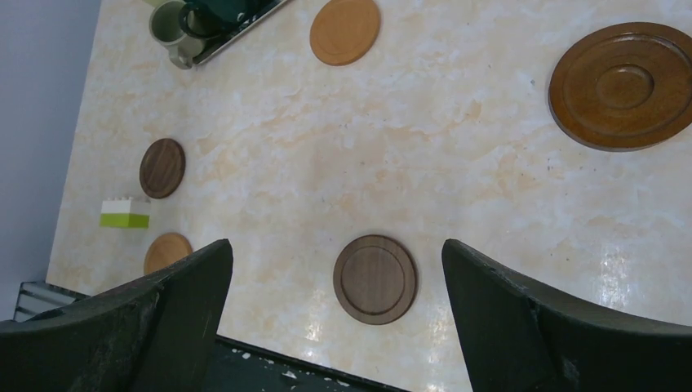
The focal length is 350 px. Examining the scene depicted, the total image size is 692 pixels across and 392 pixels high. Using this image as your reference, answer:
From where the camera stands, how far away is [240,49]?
490 mm

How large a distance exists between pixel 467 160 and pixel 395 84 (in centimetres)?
11.8

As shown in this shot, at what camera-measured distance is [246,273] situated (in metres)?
0.43

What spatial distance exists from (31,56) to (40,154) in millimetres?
169

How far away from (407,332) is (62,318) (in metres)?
0.32

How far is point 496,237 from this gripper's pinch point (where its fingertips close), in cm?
22.6

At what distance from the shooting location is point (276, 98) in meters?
0.45

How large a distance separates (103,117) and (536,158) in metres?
0.66

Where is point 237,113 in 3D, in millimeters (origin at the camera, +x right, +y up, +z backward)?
(-148, 115, -475)

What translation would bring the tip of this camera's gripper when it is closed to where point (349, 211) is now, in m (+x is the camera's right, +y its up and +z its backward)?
(0.008, 0.006, -0.239)

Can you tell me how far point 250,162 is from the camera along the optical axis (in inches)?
17.86

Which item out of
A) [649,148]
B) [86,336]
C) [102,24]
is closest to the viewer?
[86,336]

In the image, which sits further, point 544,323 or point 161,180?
point 161,180

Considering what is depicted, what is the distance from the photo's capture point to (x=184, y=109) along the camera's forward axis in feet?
1.70

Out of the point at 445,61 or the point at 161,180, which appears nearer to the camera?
the point at 445,61

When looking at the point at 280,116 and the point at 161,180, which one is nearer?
the point at 280,116

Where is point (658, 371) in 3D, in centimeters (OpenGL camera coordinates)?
(4.5, -2.5, -5.0)

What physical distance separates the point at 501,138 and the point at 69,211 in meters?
0.68

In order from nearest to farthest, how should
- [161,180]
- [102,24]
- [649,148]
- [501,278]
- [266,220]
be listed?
1. [501,278]
2. [649,148]
3. [266,220]
4. [161,180]
5. [102,24]

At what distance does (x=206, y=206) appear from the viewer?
47.3 cm

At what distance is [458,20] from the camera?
0.37 metres

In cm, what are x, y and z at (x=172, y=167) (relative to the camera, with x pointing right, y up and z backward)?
(-24.9, 4.4, -50.2)

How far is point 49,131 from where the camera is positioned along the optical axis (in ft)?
2.09

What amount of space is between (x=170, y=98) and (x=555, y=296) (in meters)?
0.58

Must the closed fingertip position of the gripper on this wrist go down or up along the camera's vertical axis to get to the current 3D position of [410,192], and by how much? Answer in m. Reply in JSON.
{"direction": "up", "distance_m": 0.027}

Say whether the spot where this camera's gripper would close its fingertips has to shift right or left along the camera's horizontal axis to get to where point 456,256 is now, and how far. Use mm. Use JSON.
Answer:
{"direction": "right", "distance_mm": 45}

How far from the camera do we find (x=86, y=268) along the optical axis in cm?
55.9
